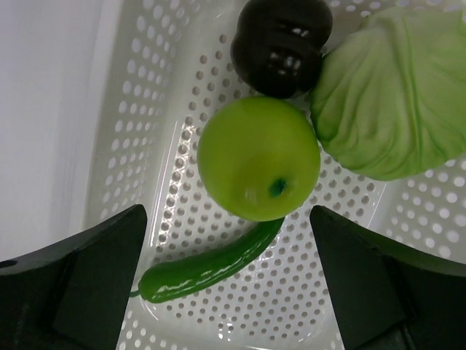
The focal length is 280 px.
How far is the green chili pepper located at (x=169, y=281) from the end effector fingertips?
11.8 centimeters in a straight line.

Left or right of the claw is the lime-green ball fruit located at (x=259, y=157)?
Right, as far as I can tell.

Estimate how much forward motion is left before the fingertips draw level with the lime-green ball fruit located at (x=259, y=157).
Approximately 2.9 centimeters.

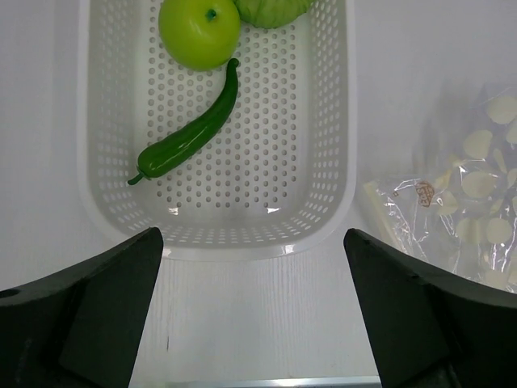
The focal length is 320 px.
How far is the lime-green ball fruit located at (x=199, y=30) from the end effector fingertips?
22.4 centimeters in a straight line.

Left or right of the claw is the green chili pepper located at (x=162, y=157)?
Left, as far as I can tell.

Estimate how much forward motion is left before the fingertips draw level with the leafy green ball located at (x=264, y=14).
Approximately 25.9 centimeters.

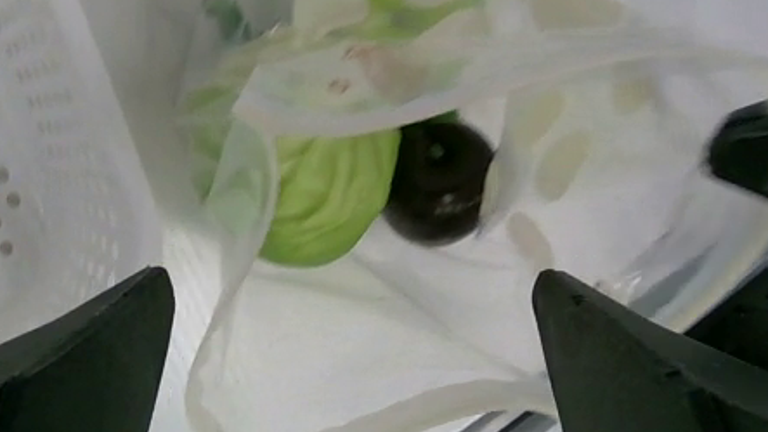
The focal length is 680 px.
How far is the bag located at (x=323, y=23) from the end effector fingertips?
14.2 centimeters in a straight line.

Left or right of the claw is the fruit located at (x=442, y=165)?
Right, as far as I can tell.

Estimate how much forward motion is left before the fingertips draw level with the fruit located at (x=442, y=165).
Approximately 12.4 centimeters.

